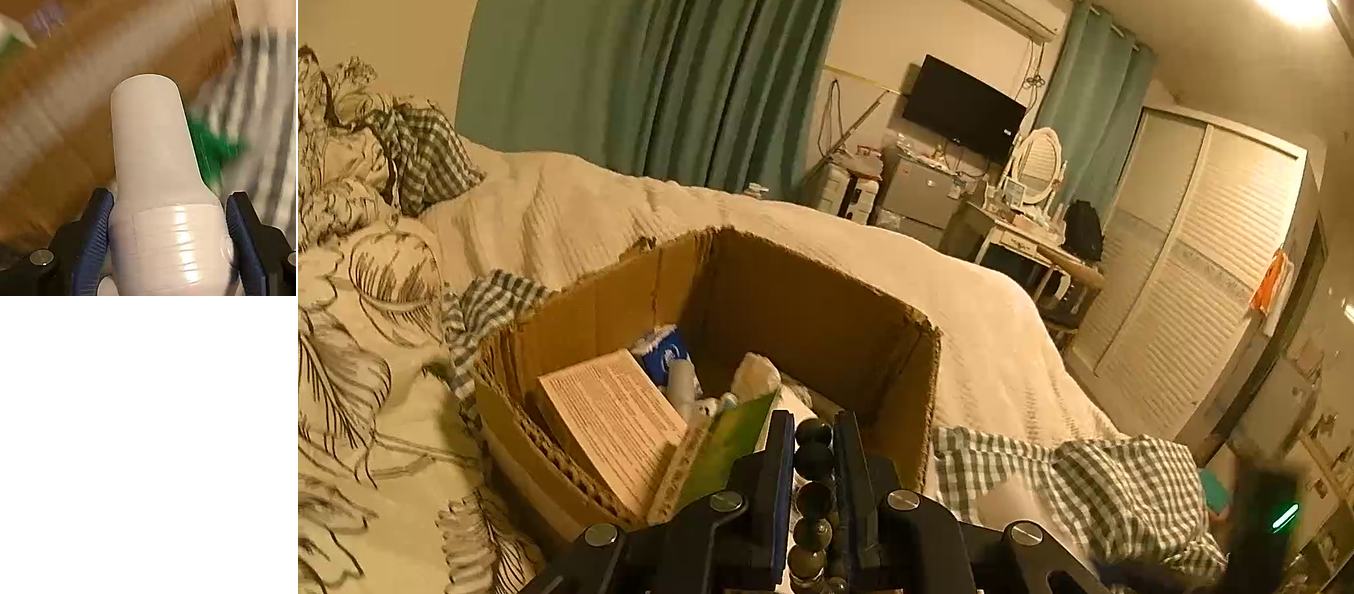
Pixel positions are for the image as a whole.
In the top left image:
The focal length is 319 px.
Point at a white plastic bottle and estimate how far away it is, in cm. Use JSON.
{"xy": [166, 218], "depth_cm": 9.6}
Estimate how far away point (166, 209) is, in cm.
9.8
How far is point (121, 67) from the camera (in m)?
0.200
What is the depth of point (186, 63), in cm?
25.0
